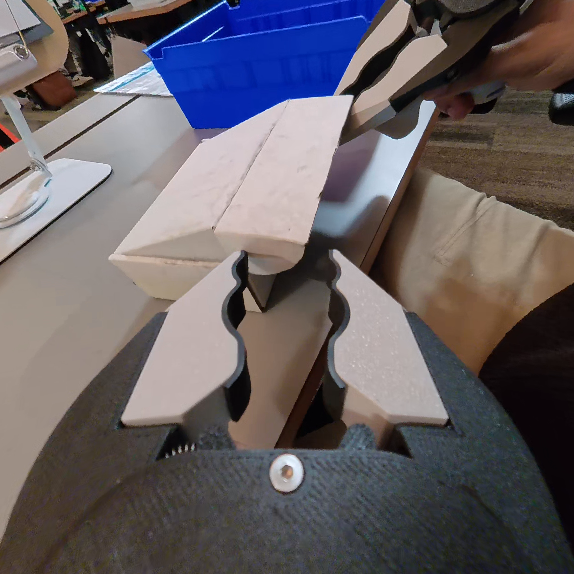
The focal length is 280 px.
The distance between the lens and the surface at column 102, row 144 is 475 millimetres.
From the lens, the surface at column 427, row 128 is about 310 millimetres away.
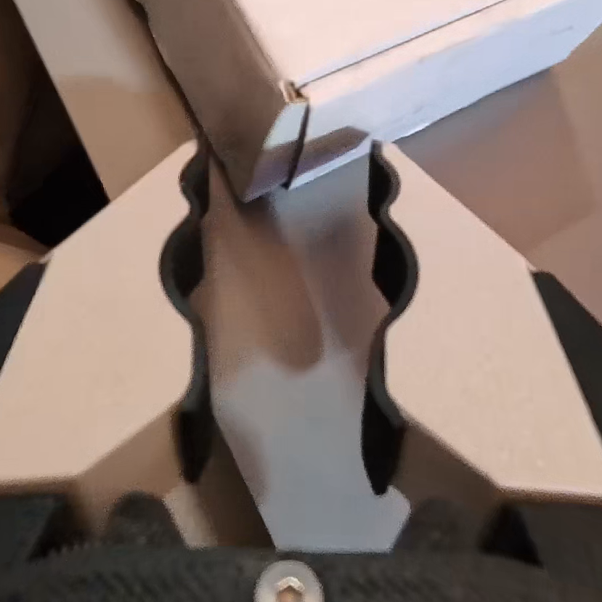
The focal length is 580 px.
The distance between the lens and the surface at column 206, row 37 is 133 millimetres.
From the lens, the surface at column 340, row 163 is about 167 millimetres away.
